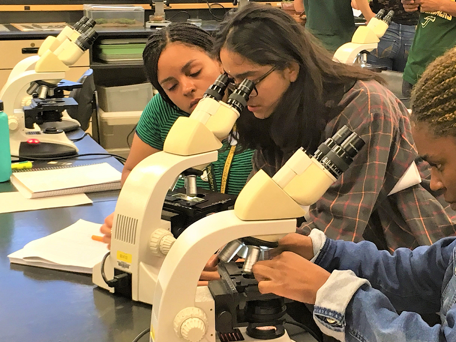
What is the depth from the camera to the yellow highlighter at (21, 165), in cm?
216.0
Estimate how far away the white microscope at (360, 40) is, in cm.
260.4
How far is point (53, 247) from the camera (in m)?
1.53
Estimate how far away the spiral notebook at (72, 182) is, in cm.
203.5
